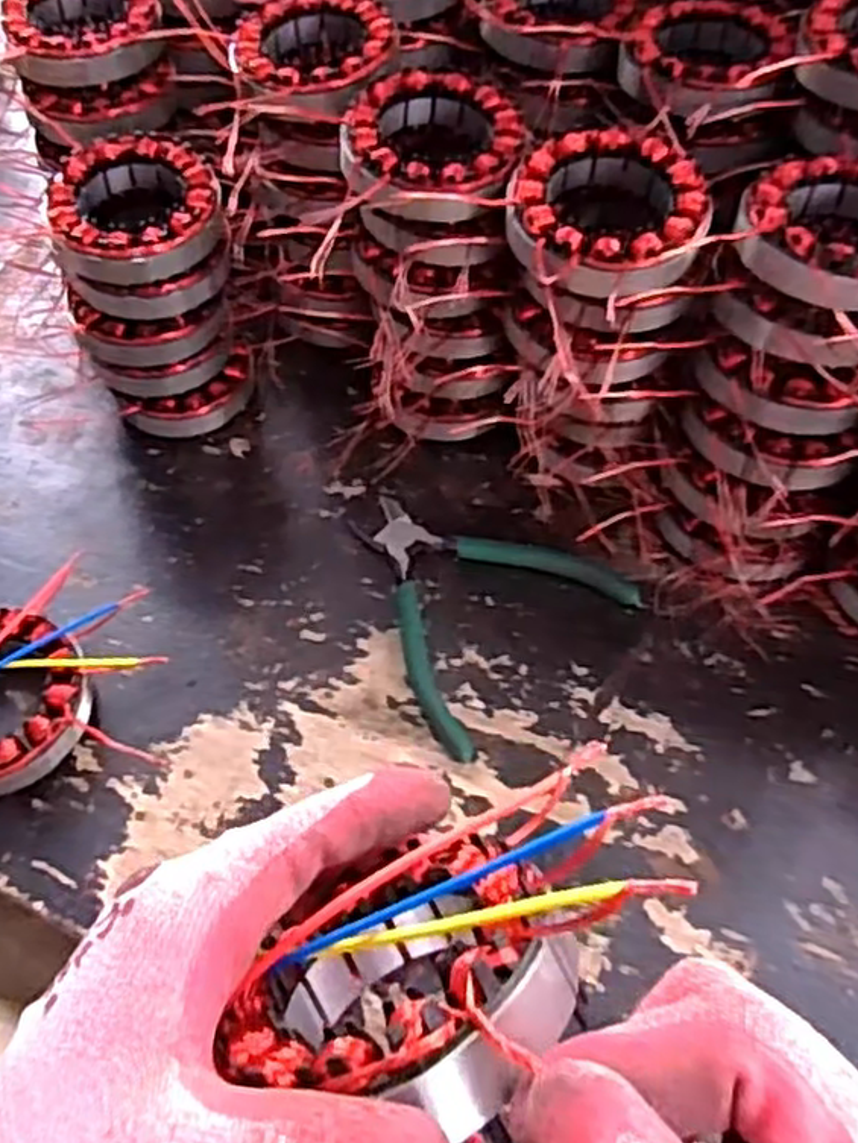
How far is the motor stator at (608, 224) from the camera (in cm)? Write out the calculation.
Edge pixels: (505, 214), (712, 214)
True size across the view ≈ 9.4 cm
Size in the image = 712 - 505 = 207 px
Focal length ≈ 950 px
Distance = focal length · true size / size in the image = 950 · 9.4 / 207 = 43.1 cm
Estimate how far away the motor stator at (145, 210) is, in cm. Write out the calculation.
Edge pixels: (45, 210), (222, 210)
True size across the view ≈ 9.0 cm
Size in the image = 222 - 45 = 177 px
Distance = focal length · true size / size in the image = 950 · 9.0 / 177 = 48.3 cm
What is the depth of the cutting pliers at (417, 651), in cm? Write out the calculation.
Edge pixels: (364, 538), (642, 607)
True size across the view ≈ 15.1 cm
Size in the image = √((642 - 364)² + (607 - 538)²) = 286 px
Distance = focal length · true size / size in the image = 950 · 15.1 / 286 = 50.2 cm
